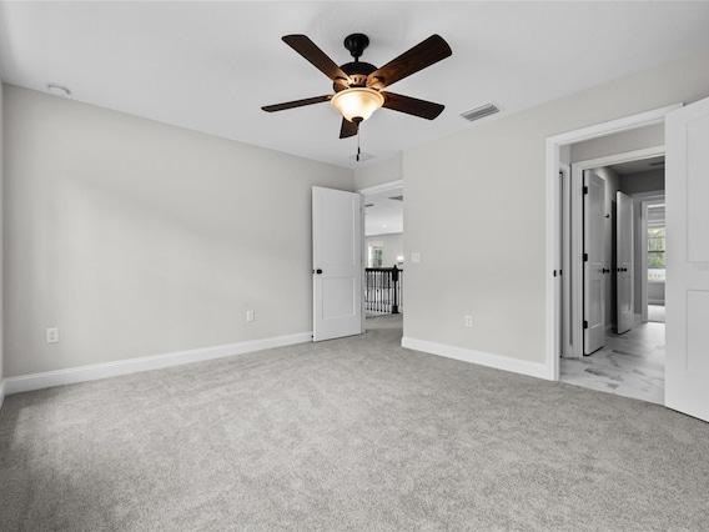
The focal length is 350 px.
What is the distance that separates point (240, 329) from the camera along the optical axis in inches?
157

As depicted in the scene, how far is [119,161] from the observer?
315 centimetres

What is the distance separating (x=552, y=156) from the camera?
10.5 feet

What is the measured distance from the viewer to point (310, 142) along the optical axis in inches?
161

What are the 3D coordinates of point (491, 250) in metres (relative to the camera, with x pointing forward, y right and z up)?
(3.62, 1.36, 0.16)

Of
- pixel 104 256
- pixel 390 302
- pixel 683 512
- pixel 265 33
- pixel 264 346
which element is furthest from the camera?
pixel 390 302

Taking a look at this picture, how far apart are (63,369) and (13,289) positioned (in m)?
0.75

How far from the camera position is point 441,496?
155 cm

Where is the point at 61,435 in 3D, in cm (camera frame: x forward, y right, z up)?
(201, -173, -100)

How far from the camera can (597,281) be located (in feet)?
14.5

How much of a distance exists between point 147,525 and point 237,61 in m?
2.67

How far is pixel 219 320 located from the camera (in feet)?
12.5

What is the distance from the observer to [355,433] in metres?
2.10

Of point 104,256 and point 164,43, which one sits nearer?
point 164,43

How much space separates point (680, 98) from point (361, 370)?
10.5ft

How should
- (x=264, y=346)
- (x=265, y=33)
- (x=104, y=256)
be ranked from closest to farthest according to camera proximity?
(x=265, y=33)
(x=104, y=256)
(x=264, y=346)

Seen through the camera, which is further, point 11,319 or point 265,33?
point 11,319

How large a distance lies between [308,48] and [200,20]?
82 cm

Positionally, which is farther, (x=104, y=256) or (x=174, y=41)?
(x=104, y=256)

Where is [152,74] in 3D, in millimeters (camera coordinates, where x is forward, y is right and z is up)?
(2571, -1508, 1429)

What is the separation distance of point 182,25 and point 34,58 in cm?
121

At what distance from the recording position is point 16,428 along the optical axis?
2.07 m

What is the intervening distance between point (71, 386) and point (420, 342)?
133 inches
